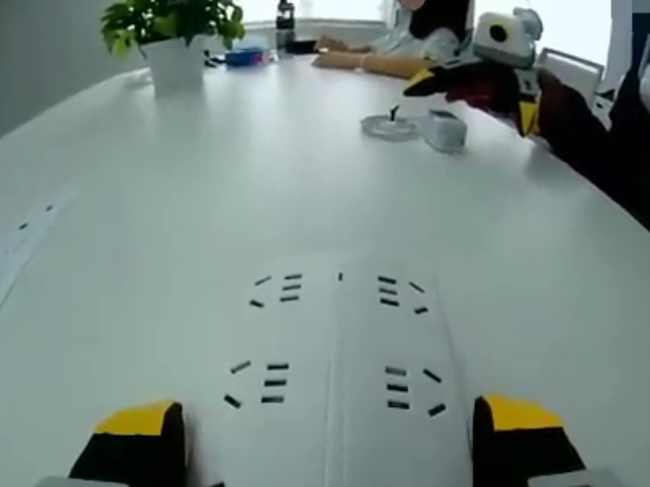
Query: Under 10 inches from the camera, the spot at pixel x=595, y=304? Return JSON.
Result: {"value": true}
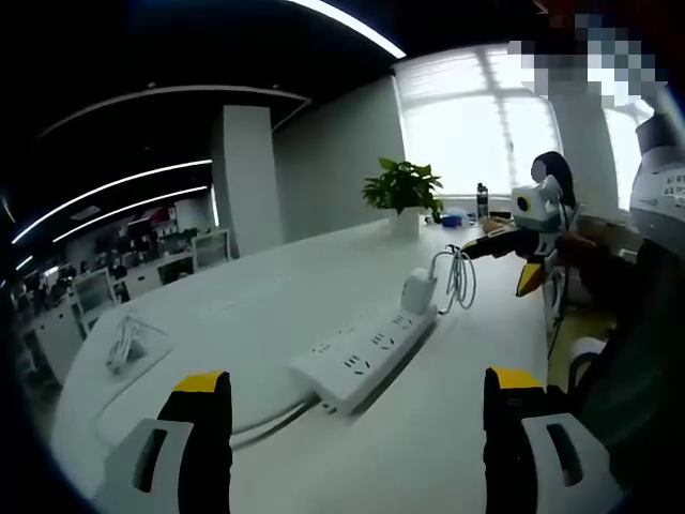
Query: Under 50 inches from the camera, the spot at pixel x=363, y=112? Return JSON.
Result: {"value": false}
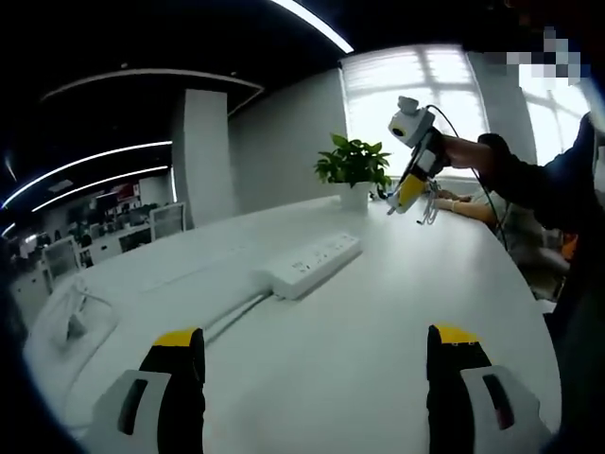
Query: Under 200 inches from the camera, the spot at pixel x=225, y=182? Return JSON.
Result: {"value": true}
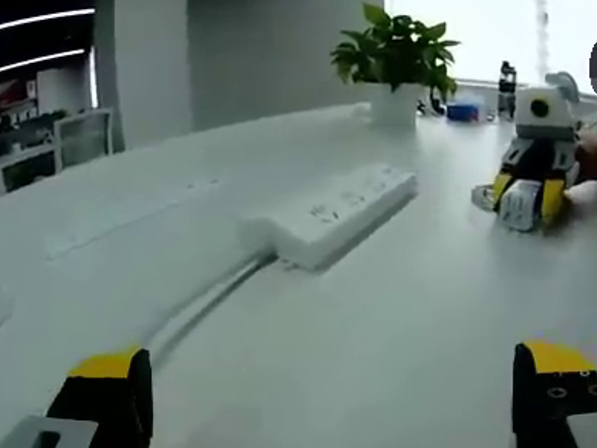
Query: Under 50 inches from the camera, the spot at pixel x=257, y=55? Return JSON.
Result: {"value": false}
